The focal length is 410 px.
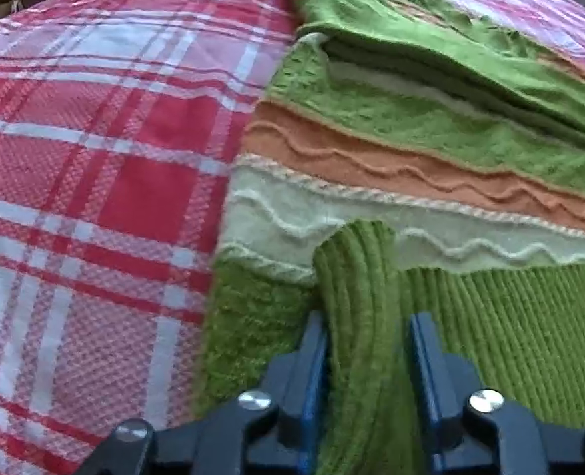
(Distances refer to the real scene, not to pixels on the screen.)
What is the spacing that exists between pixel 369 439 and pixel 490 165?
14.5 cm

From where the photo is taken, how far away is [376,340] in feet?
0.338

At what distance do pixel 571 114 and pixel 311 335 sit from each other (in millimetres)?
251

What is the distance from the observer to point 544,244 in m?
0.149

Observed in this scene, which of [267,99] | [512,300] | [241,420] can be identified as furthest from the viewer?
[267,99]

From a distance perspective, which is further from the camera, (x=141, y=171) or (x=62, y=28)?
(x=62, y=28)

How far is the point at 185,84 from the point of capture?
0.178 metres

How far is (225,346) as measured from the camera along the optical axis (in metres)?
0.107

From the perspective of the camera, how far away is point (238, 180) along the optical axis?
0.454 ft

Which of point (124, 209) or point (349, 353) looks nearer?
point (349, 353)

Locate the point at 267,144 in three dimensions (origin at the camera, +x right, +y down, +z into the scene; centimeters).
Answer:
(-1.0, -3.5, 15.1)

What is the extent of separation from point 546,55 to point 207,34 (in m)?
0.370

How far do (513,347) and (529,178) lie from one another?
0.103m

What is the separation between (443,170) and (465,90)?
0.266 feet

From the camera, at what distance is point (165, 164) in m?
0.149

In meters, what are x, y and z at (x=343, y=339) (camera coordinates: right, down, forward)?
(0.013, 0.027, 0.105)

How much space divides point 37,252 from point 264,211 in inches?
3.21

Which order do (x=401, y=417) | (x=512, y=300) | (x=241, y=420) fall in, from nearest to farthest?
(x=241, y=420) → (x=401, y=417) → (x=512, y=300)

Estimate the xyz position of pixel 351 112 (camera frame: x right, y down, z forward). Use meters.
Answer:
(0.026, -0.057, 0.179)

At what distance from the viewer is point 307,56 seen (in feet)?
0.610

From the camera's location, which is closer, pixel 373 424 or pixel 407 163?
pixel 373 424

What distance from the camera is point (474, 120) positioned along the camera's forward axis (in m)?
0.204

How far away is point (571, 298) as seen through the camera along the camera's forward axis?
0.130 meters
